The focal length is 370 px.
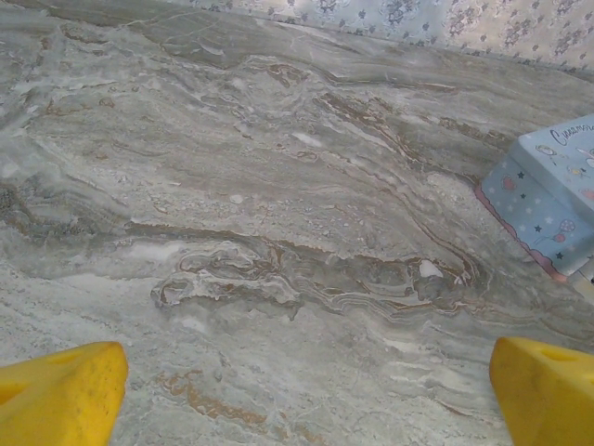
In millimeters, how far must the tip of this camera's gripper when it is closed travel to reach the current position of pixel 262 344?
165

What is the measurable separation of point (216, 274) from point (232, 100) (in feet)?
0.69

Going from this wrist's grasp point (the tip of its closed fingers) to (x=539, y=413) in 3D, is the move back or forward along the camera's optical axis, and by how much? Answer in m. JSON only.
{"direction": "back", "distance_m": 0.018}

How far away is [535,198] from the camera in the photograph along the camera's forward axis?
0.34m

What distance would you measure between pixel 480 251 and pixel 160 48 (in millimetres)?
415

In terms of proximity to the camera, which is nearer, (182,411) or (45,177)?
(182,411)

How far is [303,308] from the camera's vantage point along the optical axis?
0.887 feet

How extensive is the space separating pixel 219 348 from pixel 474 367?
7.48 inches

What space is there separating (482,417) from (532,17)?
66.6 centimetres

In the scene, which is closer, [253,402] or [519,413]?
[519,413]

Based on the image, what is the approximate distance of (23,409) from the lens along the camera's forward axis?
62mm

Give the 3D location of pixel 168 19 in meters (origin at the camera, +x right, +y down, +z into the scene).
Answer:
(-0.171, -0.262, 0.464)

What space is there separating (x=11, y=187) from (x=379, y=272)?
296 millimetres

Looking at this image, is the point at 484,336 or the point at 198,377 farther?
the point at 484,336

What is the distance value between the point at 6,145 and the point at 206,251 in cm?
19.1

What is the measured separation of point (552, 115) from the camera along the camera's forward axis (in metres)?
0.55

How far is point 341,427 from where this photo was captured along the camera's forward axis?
228 millimetres

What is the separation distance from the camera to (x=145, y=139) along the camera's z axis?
33.4 centimetres

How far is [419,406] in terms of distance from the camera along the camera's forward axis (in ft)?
0.81

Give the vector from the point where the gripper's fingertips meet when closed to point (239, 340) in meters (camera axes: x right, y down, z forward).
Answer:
(-0.043, 0.044, 0.153)

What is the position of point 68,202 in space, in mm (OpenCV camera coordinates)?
(-180, -17, 278)

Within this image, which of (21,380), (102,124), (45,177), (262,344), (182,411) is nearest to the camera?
(21,380)

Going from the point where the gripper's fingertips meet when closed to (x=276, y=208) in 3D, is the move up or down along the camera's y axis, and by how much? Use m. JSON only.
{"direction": "up", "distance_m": 0.048}

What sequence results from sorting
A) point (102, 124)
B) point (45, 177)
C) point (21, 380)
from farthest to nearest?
point (102, 124) > point (45, 177) > point (21, 380)

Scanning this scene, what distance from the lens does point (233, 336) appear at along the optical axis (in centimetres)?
24.7

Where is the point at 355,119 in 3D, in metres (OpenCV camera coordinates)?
(0.063, -0.122, 0.426)

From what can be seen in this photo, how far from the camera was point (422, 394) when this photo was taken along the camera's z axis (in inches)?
9.95
